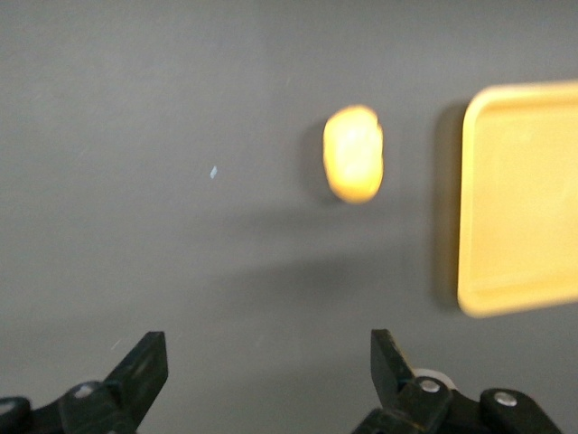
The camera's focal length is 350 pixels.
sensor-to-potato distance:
34 cm.
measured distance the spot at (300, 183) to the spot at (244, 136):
8 cm.
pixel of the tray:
(479, 209)
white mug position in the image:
Can't see any white mug.
